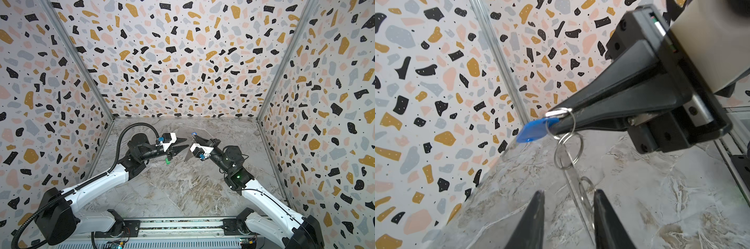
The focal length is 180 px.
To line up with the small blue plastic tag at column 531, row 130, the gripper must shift left.
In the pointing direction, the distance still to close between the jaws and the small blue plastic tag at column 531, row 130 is 0.034 metres.
